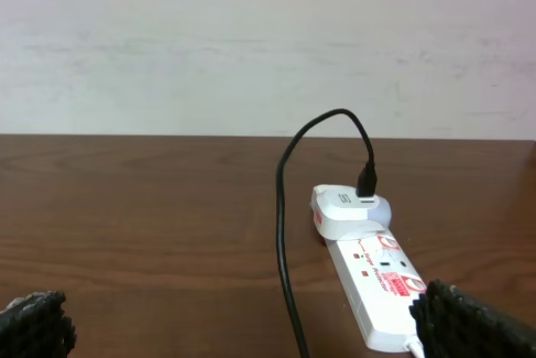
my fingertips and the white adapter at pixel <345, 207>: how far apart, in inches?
about 10.4in

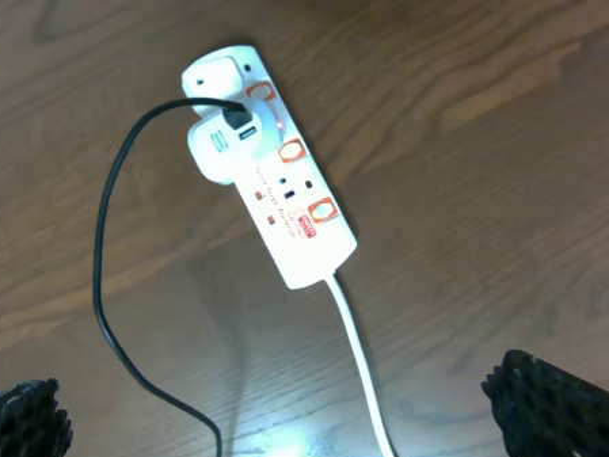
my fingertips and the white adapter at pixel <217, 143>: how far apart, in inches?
about 10.1in

